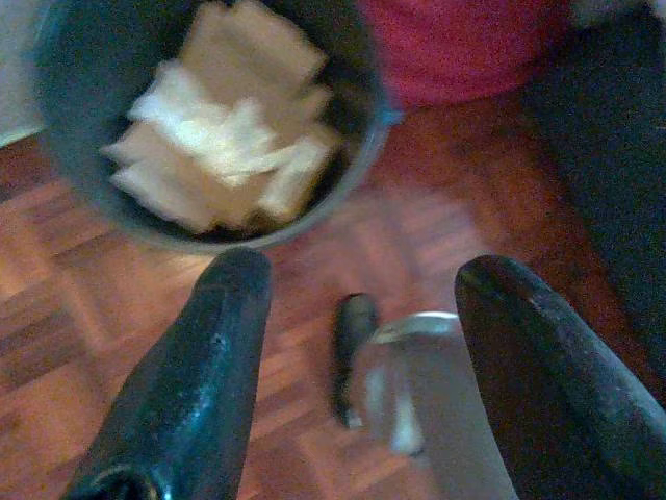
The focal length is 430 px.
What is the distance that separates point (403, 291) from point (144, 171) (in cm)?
39.4

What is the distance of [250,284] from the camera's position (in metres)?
0.080

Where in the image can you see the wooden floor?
[62,343]

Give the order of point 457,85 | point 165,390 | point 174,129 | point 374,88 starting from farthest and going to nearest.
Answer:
point 457,85
point 174,129
point 374,88
point 165,390

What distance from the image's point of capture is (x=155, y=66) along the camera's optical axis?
46.3cm

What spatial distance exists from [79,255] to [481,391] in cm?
66.2

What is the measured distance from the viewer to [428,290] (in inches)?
25.60

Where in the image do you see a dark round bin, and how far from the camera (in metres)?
(209, 115), 0.486 metres

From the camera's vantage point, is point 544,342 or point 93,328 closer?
point 544,342

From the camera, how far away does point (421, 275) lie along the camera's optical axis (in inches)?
25.60

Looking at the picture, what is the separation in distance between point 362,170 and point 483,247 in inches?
13.40

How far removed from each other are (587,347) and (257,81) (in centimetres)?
47.8

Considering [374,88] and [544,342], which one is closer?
[544,342]

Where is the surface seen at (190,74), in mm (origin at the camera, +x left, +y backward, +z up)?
(163, -480, 207)

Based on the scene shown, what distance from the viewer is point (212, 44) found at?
46.1 centimetres

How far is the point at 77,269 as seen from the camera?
0.616 metres

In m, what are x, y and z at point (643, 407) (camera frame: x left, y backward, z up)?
(-0.042, -0.057, -0.020)

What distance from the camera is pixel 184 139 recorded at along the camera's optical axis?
18.78 inches

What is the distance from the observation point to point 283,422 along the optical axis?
2.035ft
